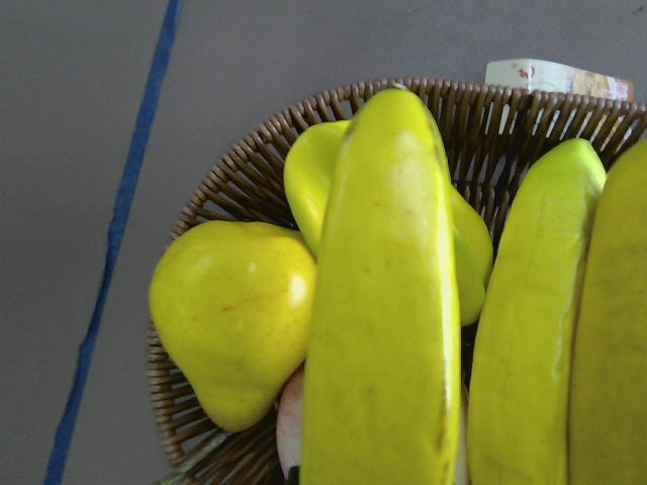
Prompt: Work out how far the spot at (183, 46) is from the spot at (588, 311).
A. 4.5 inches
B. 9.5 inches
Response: B

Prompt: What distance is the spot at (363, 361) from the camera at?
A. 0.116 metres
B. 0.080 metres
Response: A

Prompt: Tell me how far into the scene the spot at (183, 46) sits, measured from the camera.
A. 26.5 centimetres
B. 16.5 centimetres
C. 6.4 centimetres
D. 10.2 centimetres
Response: A

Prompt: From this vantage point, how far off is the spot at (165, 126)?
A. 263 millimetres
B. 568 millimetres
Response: A

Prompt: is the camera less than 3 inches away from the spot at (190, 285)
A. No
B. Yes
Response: A

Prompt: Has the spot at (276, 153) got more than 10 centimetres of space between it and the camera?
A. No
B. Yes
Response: B

